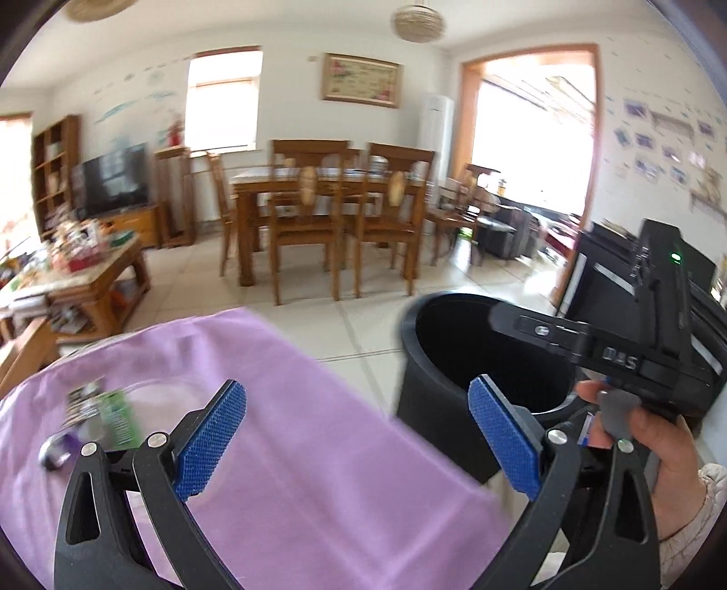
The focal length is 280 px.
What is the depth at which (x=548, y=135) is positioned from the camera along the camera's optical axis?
127.28 inches

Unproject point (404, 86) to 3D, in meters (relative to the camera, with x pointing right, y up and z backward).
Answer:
(0.612, 2.811, -2.782)

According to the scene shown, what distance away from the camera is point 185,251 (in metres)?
2.470

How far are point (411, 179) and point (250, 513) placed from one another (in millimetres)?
1766

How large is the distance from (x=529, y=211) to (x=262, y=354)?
11.141ft

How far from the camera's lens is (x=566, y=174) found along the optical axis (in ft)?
10.554

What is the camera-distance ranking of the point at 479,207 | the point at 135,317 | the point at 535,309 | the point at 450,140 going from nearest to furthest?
the point at 135,317 → the point at 535,309 → the point at 479,207 → the point at 450,140

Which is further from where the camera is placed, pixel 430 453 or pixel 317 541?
pixel 430 453

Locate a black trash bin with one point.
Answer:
[458, 381]

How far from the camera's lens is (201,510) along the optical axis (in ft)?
0.458

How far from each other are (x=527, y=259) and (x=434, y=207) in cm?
139.2

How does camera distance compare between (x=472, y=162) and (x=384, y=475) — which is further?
(x=472, y=162)

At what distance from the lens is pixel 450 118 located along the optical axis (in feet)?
9.195

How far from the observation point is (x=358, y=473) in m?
0.185

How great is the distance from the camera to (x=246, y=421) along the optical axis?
21.9cm

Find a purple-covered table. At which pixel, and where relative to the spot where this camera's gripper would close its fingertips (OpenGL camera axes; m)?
[295, 454], offset (-0.049, -0.085, -0.066)

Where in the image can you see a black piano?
(604, 263)

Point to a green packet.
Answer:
(115, 415)

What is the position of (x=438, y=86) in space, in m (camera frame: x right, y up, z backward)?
(1.107, 2.953, -2.847)

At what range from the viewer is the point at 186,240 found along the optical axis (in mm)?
2607

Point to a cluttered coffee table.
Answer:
(89, 272)

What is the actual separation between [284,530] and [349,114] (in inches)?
145.00
